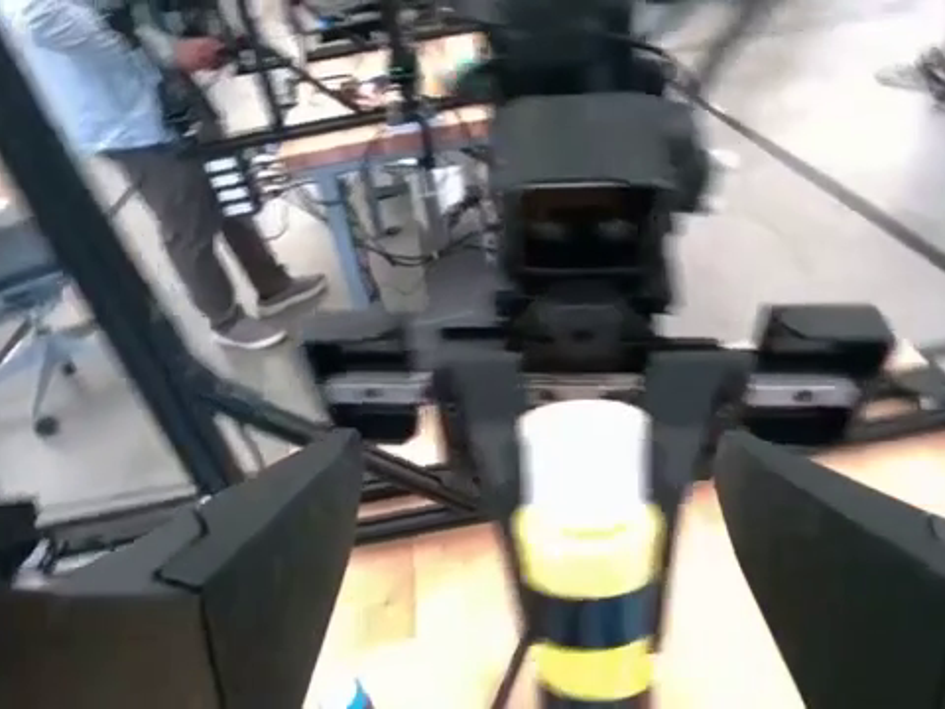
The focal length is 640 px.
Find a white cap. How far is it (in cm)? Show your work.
Position in the image: (587, 434)
Endpoints: (582, 400), (582, 526)
Apparent size = 526 - 400 = 126 px
Actual size ≈ 3.0 cm
Depth = focal length · actual size / apparent size = 640 · 3.0 / 126 = 15.2 cm
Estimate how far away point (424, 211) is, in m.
2.682
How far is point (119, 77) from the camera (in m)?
1.722
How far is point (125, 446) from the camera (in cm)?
211.4
